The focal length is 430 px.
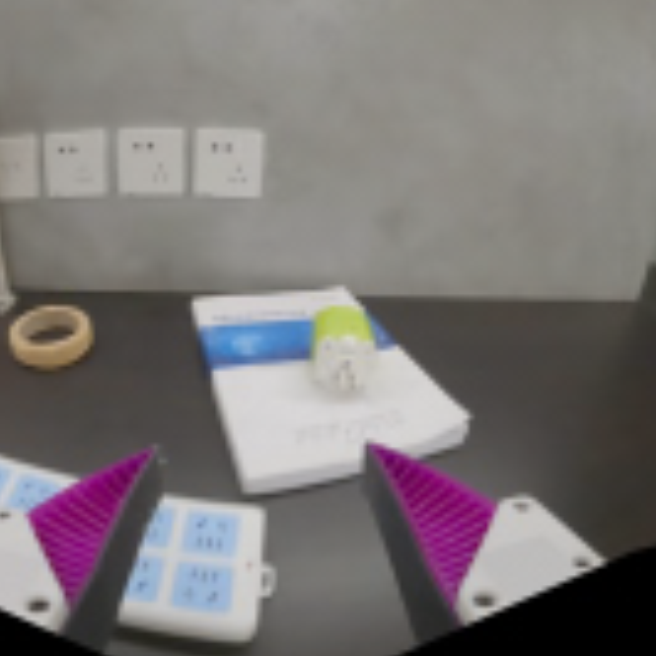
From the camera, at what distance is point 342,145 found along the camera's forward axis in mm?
539

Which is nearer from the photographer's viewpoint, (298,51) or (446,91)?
(298,51)

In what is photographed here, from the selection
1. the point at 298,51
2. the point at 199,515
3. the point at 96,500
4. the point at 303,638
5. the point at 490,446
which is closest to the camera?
the point at 96,500

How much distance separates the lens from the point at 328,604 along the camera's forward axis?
242 millimetres

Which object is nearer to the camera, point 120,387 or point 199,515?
point 199,515

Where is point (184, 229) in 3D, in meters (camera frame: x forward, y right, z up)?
(0.544, -0.189, 0.131)

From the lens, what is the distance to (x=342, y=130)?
1.733ft

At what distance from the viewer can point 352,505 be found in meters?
0.321

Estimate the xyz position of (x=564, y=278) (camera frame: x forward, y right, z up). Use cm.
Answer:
(74.4, 46.7, 8.2)

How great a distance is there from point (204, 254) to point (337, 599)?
1.527 ft

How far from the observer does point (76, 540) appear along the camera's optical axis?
87 mm

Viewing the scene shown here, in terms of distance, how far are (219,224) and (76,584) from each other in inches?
20.81

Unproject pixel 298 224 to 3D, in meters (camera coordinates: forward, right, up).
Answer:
(0.578, -0.038, 0.141)

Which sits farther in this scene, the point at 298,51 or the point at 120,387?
the point at 298,51

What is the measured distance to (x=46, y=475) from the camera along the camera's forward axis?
0.247 m

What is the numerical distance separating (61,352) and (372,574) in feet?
1.215

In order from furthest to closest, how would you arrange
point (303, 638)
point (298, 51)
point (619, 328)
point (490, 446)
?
1. point (619, 328)
2. point (298, 51)
3. point (490, 446)
4. point (303, 638)

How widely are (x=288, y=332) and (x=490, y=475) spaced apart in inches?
10.72

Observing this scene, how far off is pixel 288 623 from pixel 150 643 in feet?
0.284

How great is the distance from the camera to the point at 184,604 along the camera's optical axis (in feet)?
0.655

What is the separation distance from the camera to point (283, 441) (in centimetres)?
34.7

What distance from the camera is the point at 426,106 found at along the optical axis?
1.758ft

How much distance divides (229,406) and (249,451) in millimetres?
56
